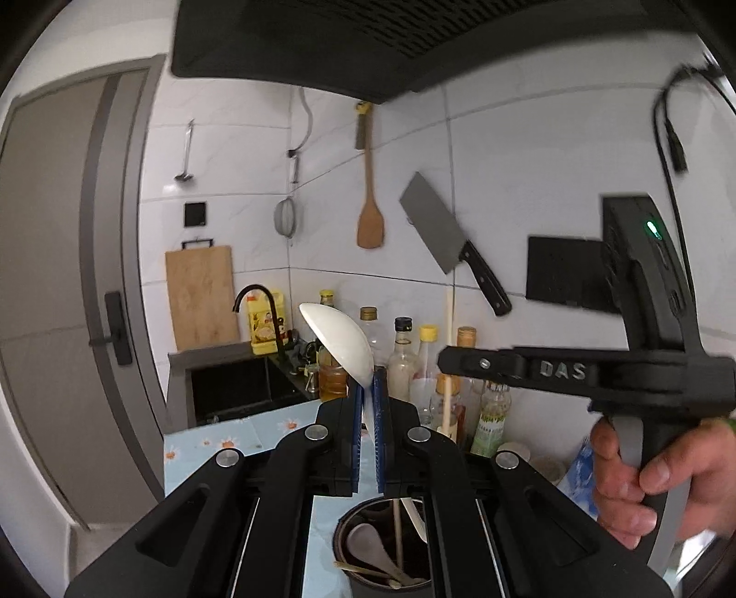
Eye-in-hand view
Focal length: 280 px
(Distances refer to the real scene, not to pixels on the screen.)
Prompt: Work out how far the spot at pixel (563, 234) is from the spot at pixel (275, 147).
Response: 1077 mm

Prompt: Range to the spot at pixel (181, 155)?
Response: 767 mm

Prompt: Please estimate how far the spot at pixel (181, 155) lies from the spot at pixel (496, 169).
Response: 1037 mm

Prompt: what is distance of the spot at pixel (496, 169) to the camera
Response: 363 mm

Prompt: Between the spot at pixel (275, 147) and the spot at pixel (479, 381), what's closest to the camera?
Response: the spot at pixel (479, 381)

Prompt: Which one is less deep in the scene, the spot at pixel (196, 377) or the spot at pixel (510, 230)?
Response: the spot at pixel (510, 230)

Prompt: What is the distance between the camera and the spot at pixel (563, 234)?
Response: 300 mm

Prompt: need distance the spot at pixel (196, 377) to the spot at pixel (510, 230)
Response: 1015 mm

